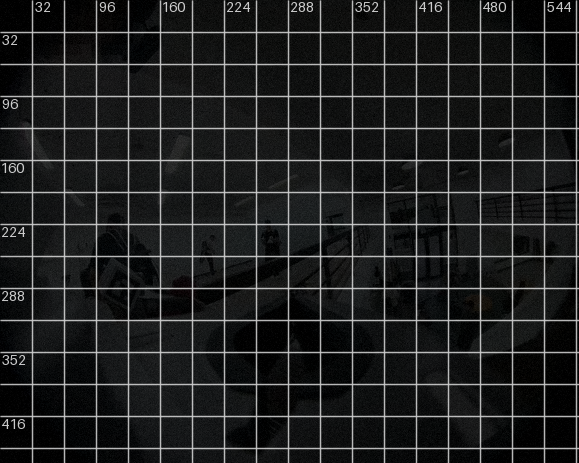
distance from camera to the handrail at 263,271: 0.7 metres.
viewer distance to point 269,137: 3.0 metres.
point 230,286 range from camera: 0.5 metres.
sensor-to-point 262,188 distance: 6.1 metres.
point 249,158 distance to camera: 3.8 metres.
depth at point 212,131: 2.3 metres.
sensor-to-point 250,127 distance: 2.6 metres.
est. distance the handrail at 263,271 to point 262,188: 6.0 metres.
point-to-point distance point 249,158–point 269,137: 1.1 metres.
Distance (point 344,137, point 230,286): 4.3 metres.
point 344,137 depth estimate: 3.3 metres.
